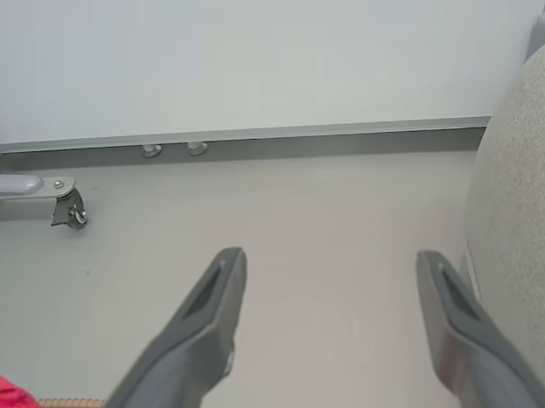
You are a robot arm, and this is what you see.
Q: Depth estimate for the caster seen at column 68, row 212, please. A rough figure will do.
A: 78cm
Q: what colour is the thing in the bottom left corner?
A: it's a bright pinkish red.
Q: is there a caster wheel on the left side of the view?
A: yes, there's a caster wheel on the left.
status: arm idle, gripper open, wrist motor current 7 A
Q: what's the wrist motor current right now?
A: the wrist motor current is 7 A.
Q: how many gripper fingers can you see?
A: there are two gripper fingers.
